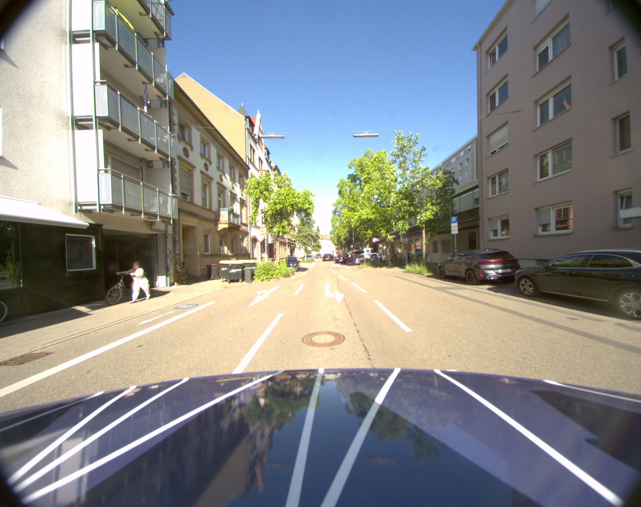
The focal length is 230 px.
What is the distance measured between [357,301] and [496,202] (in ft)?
41.9

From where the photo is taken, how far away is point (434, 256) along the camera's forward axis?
89.2 feet

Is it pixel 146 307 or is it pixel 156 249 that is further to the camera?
pixel 156 249

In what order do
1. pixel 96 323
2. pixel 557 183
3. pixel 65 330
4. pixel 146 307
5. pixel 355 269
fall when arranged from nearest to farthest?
pixel 65 330
pixel 96 323
pixel 146 307
pixel 557 183
pixel 355 269

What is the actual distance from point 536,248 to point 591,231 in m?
2.50

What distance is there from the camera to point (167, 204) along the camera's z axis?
32.8 ft

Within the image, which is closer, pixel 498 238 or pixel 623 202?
pixel 623 202

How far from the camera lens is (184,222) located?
1302cm

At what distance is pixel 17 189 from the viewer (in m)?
6.05

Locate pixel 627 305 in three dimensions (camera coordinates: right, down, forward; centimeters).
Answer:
(670, 109, 494)

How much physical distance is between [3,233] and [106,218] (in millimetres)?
2772

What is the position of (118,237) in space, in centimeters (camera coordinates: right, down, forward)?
(-1051, -93, 1162)

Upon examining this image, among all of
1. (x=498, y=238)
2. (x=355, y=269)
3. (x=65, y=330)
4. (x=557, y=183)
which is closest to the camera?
(x=65, y=330)

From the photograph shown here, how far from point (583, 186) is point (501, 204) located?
14.7 feet

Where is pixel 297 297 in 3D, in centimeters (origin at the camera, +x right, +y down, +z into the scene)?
(-97, 164, 885)

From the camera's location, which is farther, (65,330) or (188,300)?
(188,300)

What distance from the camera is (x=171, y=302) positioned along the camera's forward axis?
8904 millimetres

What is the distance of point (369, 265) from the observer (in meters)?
24.4

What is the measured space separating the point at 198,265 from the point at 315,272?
31.7 ft

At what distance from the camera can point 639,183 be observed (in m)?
7.78

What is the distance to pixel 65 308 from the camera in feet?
23.4

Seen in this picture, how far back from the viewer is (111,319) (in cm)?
655

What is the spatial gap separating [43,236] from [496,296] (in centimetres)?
1499
